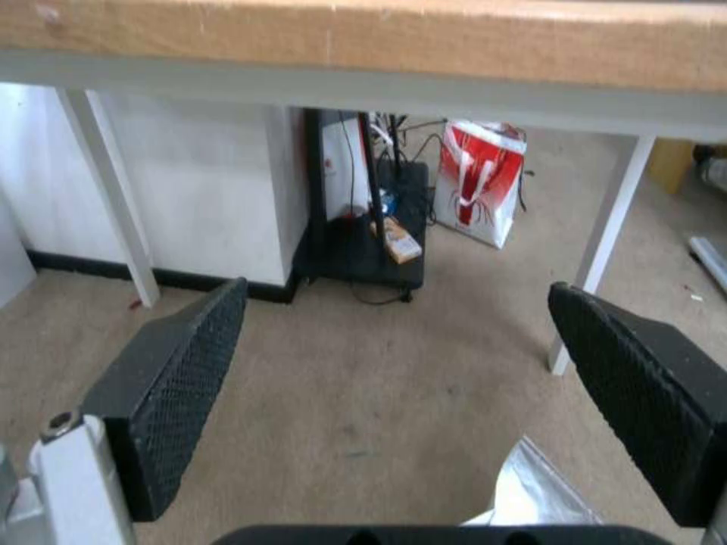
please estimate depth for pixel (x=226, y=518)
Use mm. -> 729
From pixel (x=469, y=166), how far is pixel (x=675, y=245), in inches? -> 33.2
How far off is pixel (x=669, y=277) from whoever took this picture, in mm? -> 1252
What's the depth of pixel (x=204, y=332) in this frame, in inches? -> 3.4
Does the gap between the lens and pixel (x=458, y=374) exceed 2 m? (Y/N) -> N
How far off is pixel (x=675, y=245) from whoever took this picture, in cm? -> 138.0
